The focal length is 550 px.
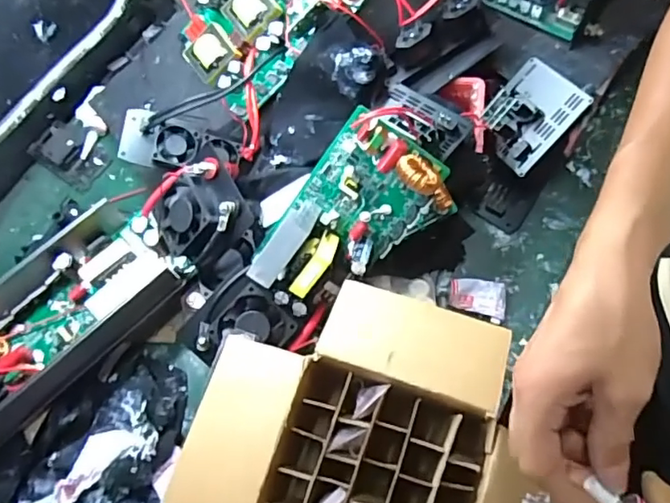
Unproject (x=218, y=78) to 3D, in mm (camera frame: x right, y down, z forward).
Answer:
(-119, -180, 558)

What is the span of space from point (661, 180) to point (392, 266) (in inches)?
11.30

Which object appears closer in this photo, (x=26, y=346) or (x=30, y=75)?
(x=26, y=346)

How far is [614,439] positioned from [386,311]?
0.636ft

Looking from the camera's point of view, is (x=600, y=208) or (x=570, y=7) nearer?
(x=600, y=208)

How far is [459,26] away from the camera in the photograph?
1.787ft

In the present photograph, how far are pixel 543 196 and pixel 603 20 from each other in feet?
0.72

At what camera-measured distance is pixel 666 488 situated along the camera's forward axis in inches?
11.62

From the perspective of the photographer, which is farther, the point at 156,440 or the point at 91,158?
the point at 91,158

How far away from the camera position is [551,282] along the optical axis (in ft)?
1.85

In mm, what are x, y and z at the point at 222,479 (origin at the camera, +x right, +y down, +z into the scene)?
(-81, 164, 415)

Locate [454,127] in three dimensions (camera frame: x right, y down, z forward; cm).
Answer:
(11.4, -11.8, 50.6)

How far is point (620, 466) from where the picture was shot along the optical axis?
0.29 m

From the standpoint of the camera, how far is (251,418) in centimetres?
42.9

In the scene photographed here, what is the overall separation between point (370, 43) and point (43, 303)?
0.41 metres

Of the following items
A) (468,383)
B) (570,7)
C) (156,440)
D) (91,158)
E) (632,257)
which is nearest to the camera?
(632,257)

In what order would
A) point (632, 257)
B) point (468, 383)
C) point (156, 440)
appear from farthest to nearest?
point (156, 440) → point (468, 383) → point (632, 257)

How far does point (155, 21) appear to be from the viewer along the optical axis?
711 millimetres

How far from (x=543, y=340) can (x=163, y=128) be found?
0.41 m

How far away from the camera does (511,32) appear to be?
61.2 cm

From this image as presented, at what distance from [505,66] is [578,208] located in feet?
0.57

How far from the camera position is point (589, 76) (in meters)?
0.57

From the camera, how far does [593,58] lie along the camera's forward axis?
58.3cm
